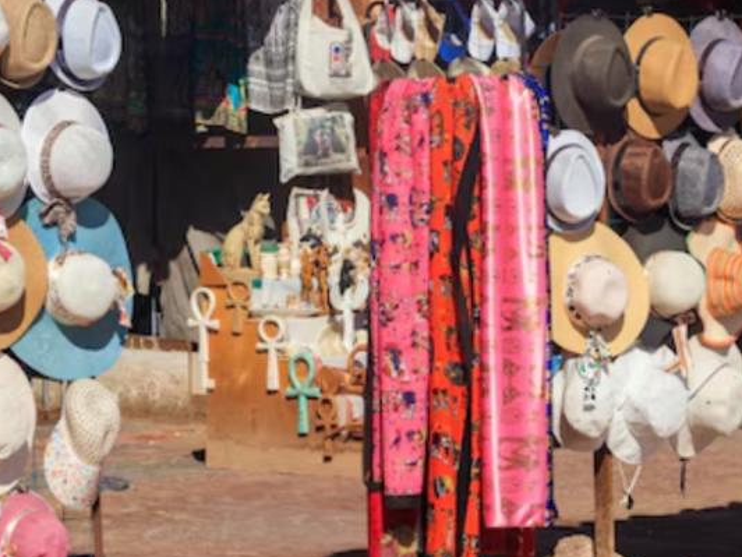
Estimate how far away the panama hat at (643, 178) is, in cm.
876.6
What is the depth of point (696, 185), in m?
8.945
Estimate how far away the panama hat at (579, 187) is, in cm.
849.2
